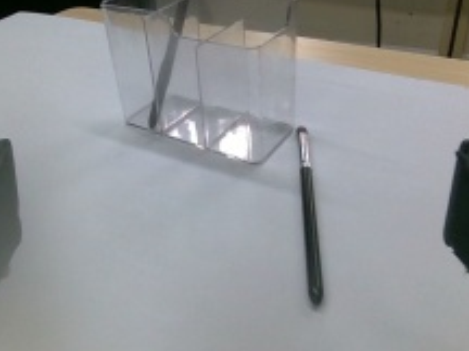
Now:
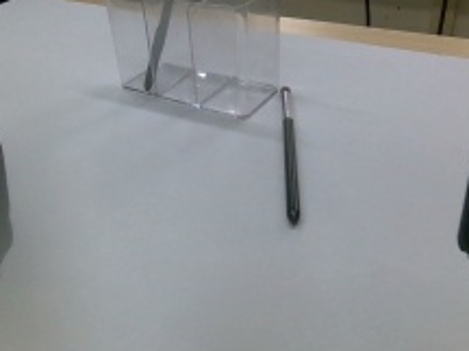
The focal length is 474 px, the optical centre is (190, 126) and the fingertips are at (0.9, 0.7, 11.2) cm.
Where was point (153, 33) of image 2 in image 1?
[157, 69]
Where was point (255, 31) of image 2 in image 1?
[269, 69]
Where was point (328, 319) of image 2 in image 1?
out of view
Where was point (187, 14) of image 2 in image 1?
[195, 49]
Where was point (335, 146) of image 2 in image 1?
[357, 201]
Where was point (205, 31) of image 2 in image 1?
[214, 66]
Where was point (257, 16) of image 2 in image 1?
[271, 54]
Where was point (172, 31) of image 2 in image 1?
[179, 67]
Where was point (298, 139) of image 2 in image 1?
[316, 193]
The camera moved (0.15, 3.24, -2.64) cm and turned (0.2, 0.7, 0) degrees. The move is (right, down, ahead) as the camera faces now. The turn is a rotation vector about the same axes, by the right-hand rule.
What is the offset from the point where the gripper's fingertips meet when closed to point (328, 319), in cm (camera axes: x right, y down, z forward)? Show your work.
Match in image 1: out of view, so can't triangulate
Depth by eye ≈ 20.0 cm
Right of the camera = (x - centre x) × depth / focal length = (328 - 190) × 20.0 / 474 = 5.8 cm
Down from the camera = (y - centre y) × depth / focal length = (319 - 126) × 20.0 / 474 = 8.1 cm
From the fingertips = (right, down, depth) - fingertips = (5.8, 8.1, 20.0) - (0.9, 0.7, 11.2) = (4.9, 7.4, 8.8) cm
If I closed now, would that point be between the fingertips? no
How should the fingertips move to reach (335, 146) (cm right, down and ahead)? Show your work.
Match in image 1: (357, 201)
Lens distortion: small
With the camera's turn undone = (357, 201) rotated by (-0.2, -0.7, 0) degrees = (351, 202)
Shift in y = 202 - 146 = 56 px
Pixels from centre = 202 - 126 = 76 px
Depth = (focal length × move down - pixels from centre × move ahead) / shift = (474 × 3.24 - 76 × (-2.64)) / 56 = (1535.76 - (-200.64)) / 56 = 1736.4 / 56 = 31.0 cm
Right of the camera = (x - centre x) × depth / focal length = (335 - 190) × 31.0 / 474 = 9.5 cm
Down from the camera = (y - centre y) × depth / focal length = (146 - 126) × 31.0 / 474 = 1.3 cm
From the fingertips = (right, down, depth) - fingertips = (9.5, 1.3, 31.0) - (0.9, 0.7, 11.2) = (8.6, 0.6, 19.8) cm
If I closed now, would that point be between the fingertips? no
